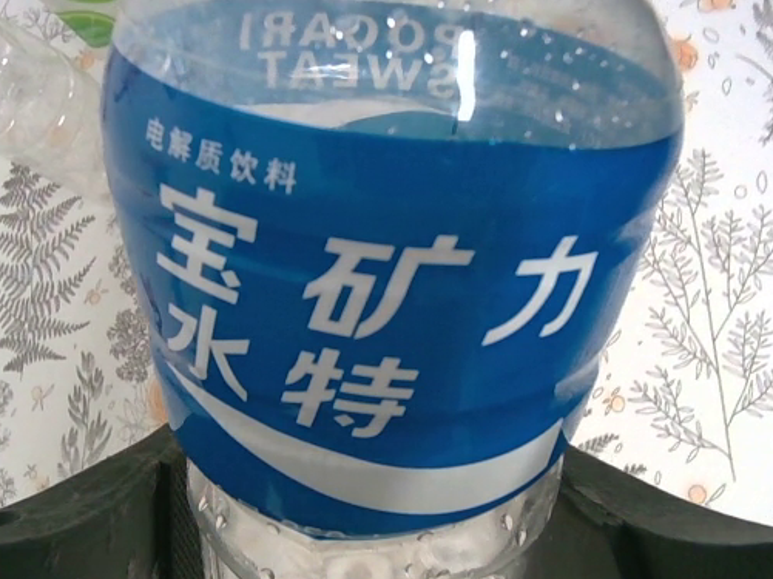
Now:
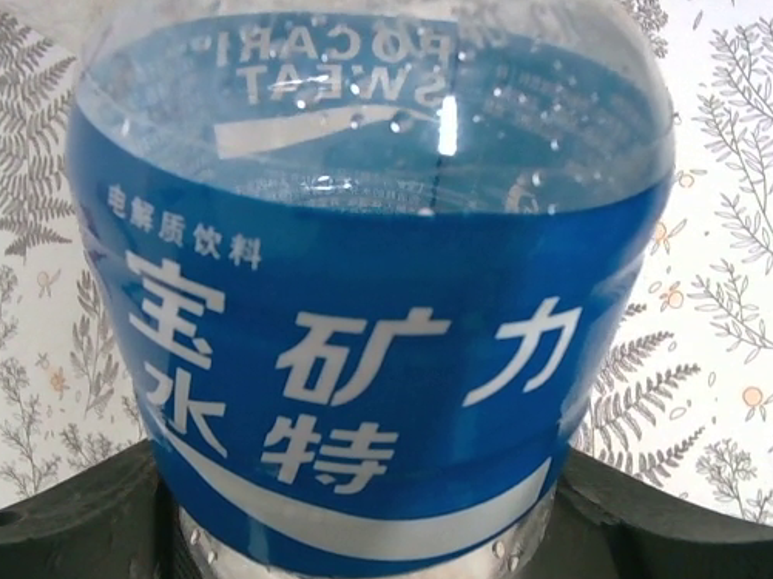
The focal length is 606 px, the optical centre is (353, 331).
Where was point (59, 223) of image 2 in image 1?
[55, 341]
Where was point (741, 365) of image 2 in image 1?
[683, 464]
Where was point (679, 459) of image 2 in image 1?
hidden
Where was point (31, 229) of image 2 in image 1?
[29, 347]
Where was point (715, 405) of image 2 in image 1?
hidden
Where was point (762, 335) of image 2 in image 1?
[700, 435]
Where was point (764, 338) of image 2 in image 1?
[701, 438]
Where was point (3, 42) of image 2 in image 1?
[18, 185]
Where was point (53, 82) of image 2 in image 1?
[59, 218]
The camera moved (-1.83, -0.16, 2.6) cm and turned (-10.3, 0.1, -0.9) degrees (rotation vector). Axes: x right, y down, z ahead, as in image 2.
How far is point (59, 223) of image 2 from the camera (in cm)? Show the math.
In image 1: (55, 341)
Lens distortion: small
With the camera's turn undone = (55, 341) rotated by (10.3, -0.1, 0.9) degrees = (50, 226)
Parallax in x = 50 - 59 = -9 px, too small to triangulate
Depth ≈ 36.8 cm
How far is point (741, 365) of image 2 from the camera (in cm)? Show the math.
In image 1: (683, 464)
Lens distortion: small
With the camera's turn undone = (683, 464) rotated by (10.3, -0.1, 0.9) degrees = (673, 358)
Parallax in x = 673 - 741 = -68 px
Pixels from centre = 673 - 353 = 320 px
Depth = (focal length × move right - pixels from centre × move ahead) / parallax = (606 × (-1.83) - 320 × 2.6) / (-68) = (-1108.98 - 832) / (-68) = -1940.98 / (-68) = 28.5 cm
